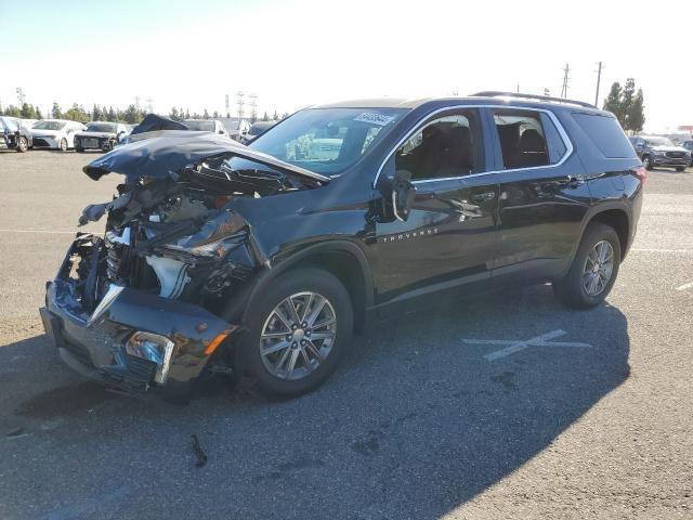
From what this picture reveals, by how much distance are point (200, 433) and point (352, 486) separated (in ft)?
3.20

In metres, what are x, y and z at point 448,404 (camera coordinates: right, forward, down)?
(0.65, 3.79, 0.92)

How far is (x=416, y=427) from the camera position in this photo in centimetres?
348

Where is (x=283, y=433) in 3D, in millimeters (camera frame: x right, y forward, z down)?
(-360, 3365, 988)

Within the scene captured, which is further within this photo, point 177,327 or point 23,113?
point 23,113

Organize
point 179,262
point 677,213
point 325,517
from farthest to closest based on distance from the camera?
1. point 677,213
2. point 179,262
3. point 325,517

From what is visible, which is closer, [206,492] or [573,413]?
[206,492]

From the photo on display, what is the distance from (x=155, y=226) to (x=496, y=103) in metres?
2.88

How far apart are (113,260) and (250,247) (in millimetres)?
1079

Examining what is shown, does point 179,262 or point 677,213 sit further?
point 677,213

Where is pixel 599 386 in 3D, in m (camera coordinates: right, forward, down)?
(1.76, 4.12, 0.88)

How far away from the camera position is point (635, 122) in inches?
2650

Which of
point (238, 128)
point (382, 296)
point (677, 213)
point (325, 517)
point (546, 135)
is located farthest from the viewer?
point (238, 128)

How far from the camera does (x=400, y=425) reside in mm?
3502

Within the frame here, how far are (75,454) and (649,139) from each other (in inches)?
1404

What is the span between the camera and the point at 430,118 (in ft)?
14.2

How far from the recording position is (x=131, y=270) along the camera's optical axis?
3590 mm

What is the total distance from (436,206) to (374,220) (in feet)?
1.91

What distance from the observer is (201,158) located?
3.35 m

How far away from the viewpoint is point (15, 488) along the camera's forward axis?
9.19 ft

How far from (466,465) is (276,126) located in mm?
3372

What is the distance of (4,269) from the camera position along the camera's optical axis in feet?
21.0

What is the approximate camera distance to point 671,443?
3.41 metres
